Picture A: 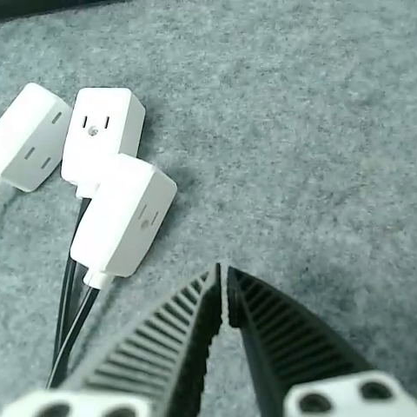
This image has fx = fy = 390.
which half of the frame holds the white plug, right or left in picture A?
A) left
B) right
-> A
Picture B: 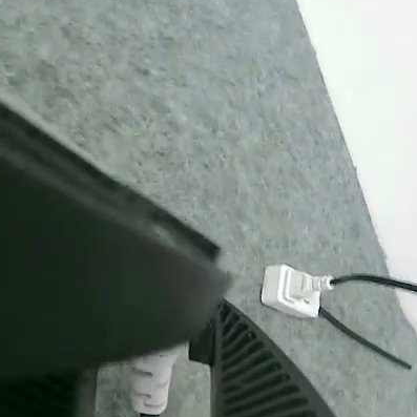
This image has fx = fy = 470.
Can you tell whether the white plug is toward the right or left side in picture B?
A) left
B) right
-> B
